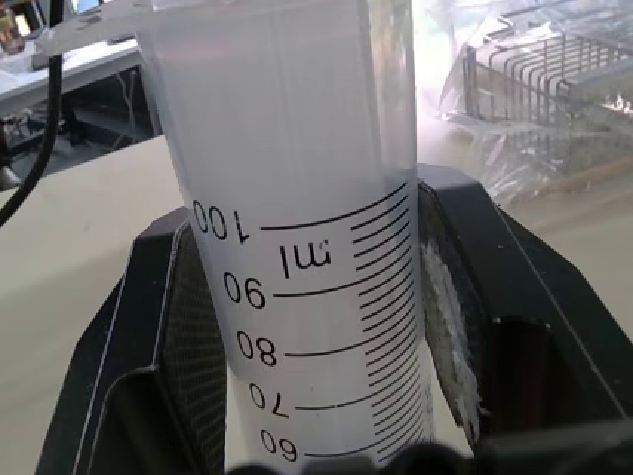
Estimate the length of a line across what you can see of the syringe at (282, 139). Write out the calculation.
True span ≈ 3.2 cm
Edge pixels: (173, 155), (414, 122)
Apparent span = √((414 - 173)² + (155 - 122)²) = 243 px
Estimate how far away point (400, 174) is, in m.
0.076
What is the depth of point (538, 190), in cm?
37.9
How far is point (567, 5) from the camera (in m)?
0.435
